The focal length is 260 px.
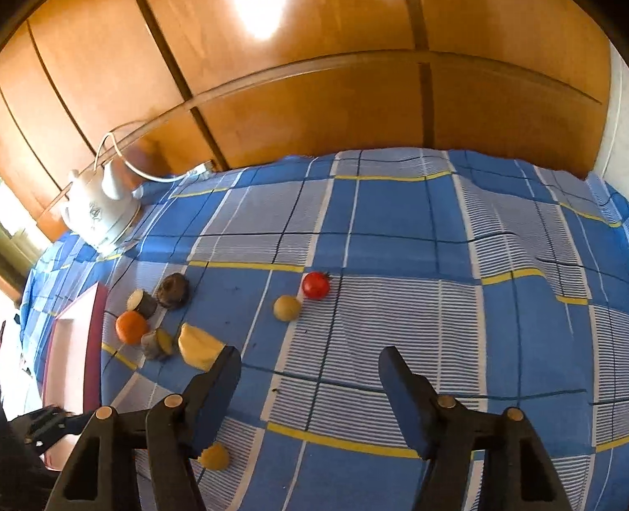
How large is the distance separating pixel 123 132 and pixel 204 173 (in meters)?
0.249

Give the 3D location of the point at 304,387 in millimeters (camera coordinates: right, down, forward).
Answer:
(-8, 106, 186)

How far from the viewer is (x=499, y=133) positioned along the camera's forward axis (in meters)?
0.302

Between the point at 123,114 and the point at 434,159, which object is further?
the point at 123,114

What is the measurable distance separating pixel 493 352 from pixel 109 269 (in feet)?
1.886

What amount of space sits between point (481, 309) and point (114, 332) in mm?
418

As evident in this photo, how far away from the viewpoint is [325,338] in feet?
0.692

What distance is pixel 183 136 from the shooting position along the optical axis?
42.5cm

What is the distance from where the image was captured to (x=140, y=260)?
349 millimetres

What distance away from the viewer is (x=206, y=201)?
403mm

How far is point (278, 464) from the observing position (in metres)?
0.145

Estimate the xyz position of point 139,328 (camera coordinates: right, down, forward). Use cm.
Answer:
(-20.7, 8.1, 24.1)

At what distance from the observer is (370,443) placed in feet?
0.476

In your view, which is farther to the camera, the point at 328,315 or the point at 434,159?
the point at 434,159

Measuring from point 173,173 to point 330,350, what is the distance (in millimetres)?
532

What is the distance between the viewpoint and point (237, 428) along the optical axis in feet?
0.562

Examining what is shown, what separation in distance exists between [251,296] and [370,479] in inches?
8.09

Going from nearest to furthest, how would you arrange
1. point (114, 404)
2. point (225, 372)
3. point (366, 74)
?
point (225, 372)
point (114, 404)
point (366, 74)

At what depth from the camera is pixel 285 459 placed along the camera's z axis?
0.484 ft

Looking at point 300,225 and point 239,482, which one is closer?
point 239,482

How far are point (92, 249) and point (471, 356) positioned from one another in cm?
75.9

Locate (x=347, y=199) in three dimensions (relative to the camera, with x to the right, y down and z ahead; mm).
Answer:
(42, -71, 316)

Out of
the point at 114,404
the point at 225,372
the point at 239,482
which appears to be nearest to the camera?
the point at 225,372
